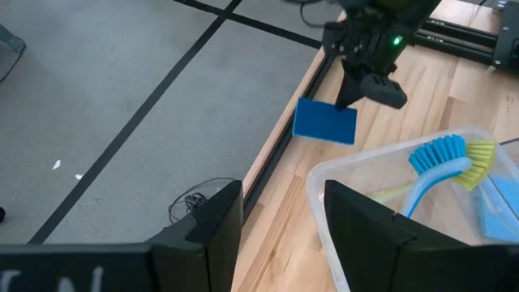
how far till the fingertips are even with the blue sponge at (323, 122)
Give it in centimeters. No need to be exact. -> ~33 cm
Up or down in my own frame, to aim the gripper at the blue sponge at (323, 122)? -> down
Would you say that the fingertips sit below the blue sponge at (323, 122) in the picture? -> yes
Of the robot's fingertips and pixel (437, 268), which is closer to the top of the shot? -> the robot's fingertips
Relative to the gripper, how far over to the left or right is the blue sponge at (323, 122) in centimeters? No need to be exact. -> right by 9 cm
